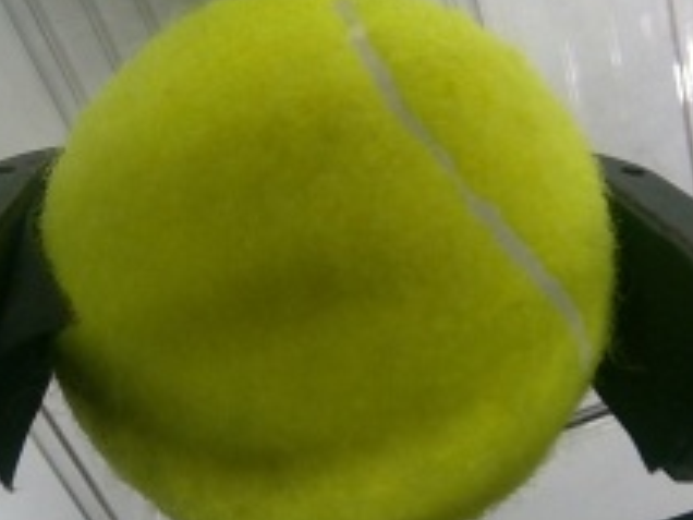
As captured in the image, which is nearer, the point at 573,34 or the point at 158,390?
the point at 158,390

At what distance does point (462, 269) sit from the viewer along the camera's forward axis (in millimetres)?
63

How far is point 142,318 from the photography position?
65mm

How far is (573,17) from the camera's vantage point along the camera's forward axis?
161mm

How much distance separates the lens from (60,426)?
183 mm

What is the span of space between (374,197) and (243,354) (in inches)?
0.71

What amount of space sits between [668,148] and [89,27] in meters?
0.138

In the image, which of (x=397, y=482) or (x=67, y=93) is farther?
(x=67, y=93)

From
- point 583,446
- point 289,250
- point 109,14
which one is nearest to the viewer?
point 289,250

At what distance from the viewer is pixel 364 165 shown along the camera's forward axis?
0.062m

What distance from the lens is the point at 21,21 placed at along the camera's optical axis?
14.0 centimetres

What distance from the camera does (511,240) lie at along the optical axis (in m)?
0.064

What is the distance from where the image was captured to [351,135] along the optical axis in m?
0.062

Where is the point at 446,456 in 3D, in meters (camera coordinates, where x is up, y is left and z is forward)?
(-0.017, -0.009, 0.065)

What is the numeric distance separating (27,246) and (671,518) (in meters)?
0.244

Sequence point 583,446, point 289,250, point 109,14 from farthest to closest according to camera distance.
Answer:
point 583,446 → point 109,14 → point 289,250

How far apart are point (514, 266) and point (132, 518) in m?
0.172

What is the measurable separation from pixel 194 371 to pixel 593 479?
0.619 ft

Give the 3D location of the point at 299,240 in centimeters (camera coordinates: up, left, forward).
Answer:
(0.2, 0.4, 6.2)

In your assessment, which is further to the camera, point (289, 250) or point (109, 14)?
point (109, 14)

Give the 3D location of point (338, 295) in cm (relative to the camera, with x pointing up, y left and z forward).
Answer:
(-0.3, 0.1, 6.2)

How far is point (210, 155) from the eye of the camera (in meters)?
0.064
